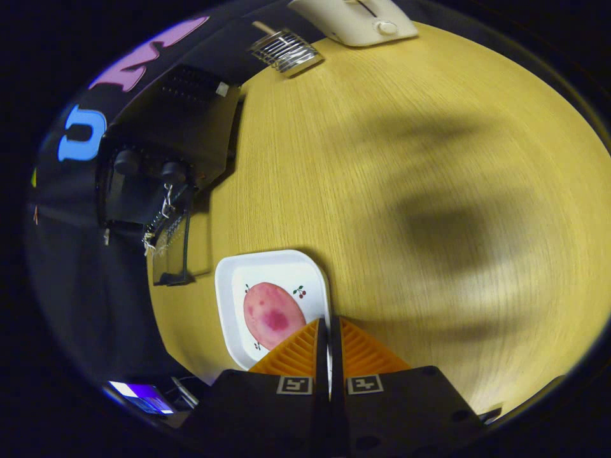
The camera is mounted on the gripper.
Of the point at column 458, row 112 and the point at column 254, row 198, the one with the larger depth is the point at column 254, row 198.
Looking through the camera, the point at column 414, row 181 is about 13.0 centimetres away.
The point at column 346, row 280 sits 15.6 centimetres from the camera.
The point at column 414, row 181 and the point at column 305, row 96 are 18.5 centimetres apart.
